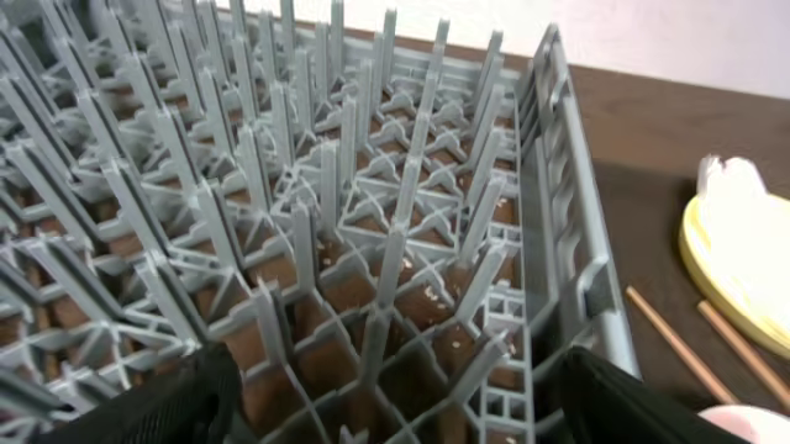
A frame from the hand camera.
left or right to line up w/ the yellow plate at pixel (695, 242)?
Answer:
To grasp the yellow plate at pixel (695, 242), the jaws have to slide right.
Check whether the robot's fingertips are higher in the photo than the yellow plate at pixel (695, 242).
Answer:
No.
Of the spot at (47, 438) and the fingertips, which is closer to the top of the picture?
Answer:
The fingertips are nearer the top of the picture than the spot at (47, 438).
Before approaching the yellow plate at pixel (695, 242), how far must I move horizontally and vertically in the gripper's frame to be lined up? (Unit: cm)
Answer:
The in-plane displacement from the gripper axis to the yellow plate at pixel (695, 242) amounts to 25.1 cm to the right and 9.0 cm down.
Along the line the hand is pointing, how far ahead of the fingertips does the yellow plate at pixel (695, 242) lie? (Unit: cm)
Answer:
The axial distance from the jaws to the yellow plate at pixel (695, 242) is 22.3 cm.
